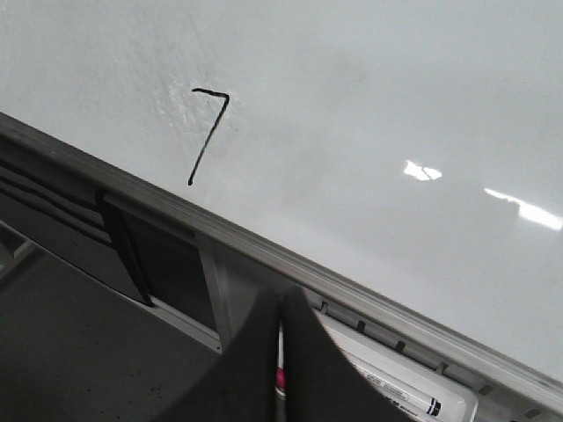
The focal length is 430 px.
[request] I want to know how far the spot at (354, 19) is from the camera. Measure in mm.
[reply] 283
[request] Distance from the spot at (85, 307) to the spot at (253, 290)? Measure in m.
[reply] 0.896
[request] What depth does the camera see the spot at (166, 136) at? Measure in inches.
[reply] 13.8
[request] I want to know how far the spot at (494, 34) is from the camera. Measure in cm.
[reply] 25.3
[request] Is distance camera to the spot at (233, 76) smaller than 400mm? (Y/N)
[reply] Y
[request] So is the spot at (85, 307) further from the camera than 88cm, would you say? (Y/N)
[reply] Y
